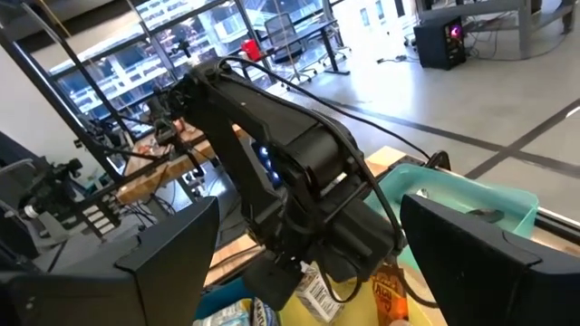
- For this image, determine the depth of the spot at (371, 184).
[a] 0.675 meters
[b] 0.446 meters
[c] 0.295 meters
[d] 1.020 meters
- [c] 0.295 meters
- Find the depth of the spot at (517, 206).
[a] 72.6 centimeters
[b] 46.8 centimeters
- [b] 46.8 centimeters
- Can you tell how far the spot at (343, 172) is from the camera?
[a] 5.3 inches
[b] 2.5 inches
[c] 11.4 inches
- [c] 11.4 inches
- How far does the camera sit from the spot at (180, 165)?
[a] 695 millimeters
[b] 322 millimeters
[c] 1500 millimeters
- [c] 1500 millimeters
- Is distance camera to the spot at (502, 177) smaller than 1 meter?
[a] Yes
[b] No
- [b] No
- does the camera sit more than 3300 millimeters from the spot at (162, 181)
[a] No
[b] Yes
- [a] No
